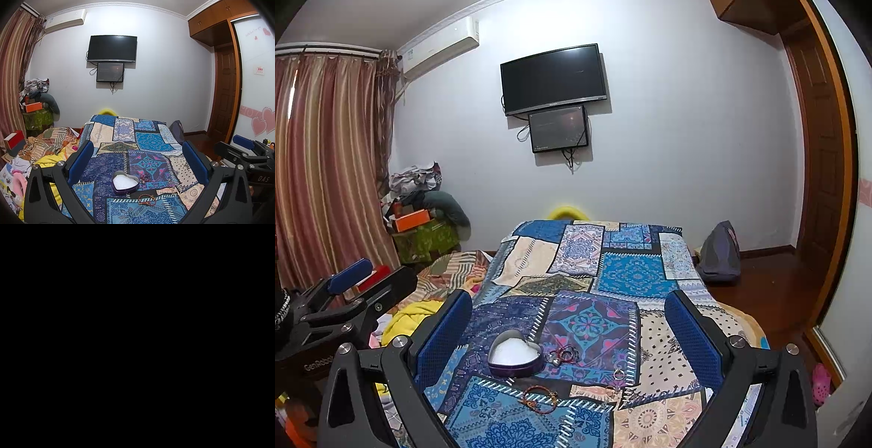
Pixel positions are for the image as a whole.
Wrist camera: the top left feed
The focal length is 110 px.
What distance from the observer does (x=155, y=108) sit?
5.719 feet

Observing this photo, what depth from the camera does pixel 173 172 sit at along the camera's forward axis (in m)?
0.40

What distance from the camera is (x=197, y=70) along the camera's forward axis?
171.7 centimetres

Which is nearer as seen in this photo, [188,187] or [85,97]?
[188,187]

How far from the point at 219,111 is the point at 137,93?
1.67 metres

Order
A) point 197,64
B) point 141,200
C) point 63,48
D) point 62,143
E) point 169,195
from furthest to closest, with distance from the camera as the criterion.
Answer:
point 197,64 → point 63,48 → point 62,143 → point 169,195 → point 141,200

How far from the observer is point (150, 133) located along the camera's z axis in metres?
0.88

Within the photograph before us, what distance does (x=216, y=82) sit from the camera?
1.72 metres

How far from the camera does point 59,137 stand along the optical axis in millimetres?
834

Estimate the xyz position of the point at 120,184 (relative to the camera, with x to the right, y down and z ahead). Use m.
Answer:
(-0.059, 0.253, 0.297)

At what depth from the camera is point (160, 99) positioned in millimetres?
1722

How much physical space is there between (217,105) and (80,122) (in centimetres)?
263.0

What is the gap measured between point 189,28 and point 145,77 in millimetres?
1471

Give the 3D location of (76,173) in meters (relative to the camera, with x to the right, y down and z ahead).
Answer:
(-0.052, 0.052, 0.066)

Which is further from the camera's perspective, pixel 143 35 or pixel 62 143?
pixel 143 35

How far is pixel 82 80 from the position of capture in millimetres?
1429

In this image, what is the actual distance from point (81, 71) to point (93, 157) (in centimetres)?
142.4
